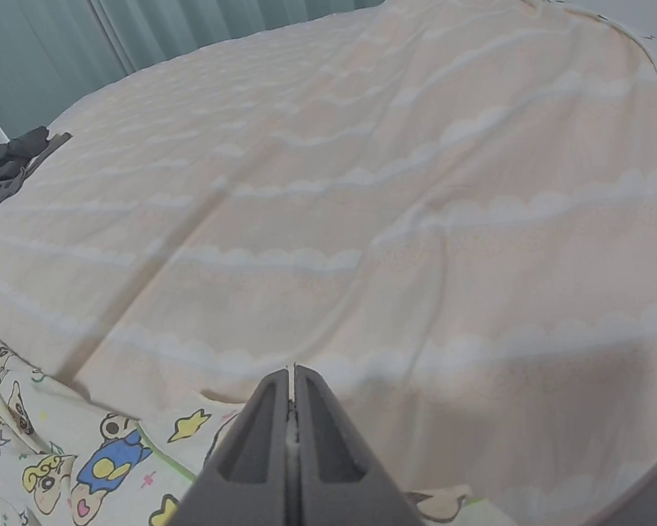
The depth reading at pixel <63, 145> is 21.3 inches.
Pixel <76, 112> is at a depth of 31.2 inches.
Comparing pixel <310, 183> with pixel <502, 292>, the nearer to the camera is pixel <502, 292>.
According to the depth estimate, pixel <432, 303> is 5.8 inches from the camera.
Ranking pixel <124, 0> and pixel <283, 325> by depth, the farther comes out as pixel <124, 0>.
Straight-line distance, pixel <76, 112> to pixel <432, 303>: 55.7 inches.
